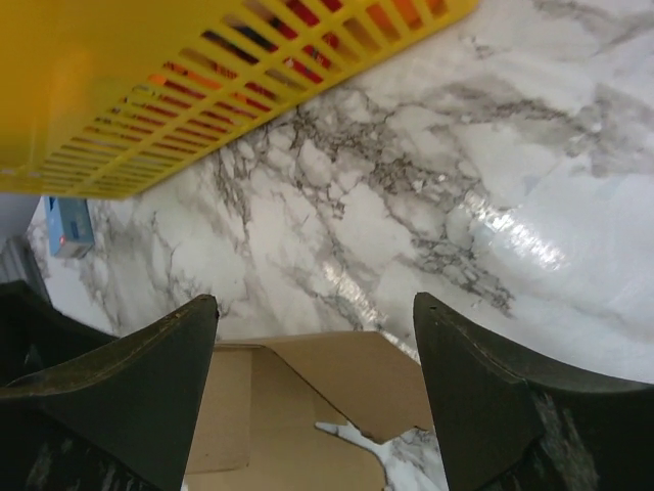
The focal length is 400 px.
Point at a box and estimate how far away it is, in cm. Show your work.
Pixel: (66, 214)
Opposite edges: (48, 228), (90, 223)
Size in pixels = sqrt((90 - 48)^2 + (228 - 223)^2) = 42 px
Real size ≈ 4.6 cm
Distance from the camera = focal length * real size / size in pixels = 400 * 4.6 / 42 = 43.8 cm
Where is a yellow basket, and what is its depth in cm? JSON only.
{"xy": [124, 91], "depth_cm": 23.3}
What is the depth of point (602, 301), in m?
0.190
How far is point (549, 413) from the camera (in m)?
0.057
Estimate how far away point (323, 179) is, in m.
0.288
